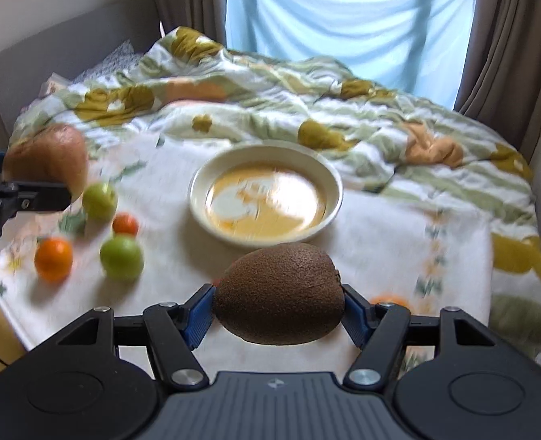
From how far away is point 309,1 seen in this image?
123.0cm

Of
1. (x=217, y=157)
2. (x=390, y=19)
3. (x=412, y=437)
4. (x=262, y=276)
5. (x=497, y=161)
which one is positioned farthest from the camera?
(x=390, y=19)

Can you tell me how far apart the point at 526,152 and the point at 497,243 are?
0.891 metres

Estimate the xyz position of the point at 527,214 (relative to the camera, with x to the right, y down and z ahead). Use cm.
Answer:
(71.5, -1.4, 61.3)

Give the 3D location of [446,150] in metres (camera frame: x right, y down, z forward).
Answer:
(0.531, -0.210, 0.786)

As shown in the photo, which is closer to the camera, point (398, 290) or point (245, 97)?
point (398, 290)

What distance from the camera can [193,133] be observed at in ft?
2.776

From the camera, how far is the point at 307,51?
1.424 meters

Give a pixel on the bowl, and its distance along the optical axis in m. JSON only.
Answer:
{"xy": [335, 184], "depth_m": 0.385}

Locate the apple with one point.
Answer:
(48,158)

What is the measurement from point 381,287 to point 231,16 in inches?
66.04

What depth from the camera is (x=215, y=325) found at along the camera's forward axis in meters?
0.285

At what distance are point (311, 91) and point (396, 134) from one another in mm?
417

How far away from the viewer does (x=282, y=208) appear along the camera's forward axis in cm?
39.1

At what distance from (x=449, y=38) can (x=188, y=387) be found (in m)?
1.583

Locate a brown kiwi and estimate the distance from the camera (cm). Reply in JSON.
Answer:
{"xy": [281, 293], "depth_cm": 11.2}

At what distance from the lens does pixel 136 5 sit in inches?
48.94

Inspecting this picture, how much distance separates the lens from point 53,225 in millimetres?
374

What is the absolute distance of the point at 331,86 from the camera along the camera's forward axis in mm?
1068

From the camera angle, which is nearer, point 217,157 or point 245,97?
point 217,157
